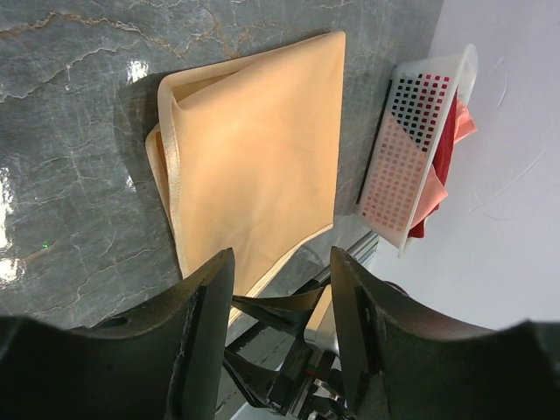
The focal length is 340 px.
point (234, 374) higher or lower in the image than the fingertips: lower
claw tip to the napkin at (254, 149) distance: 7 in
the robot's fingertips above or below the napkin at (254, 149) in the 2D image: below
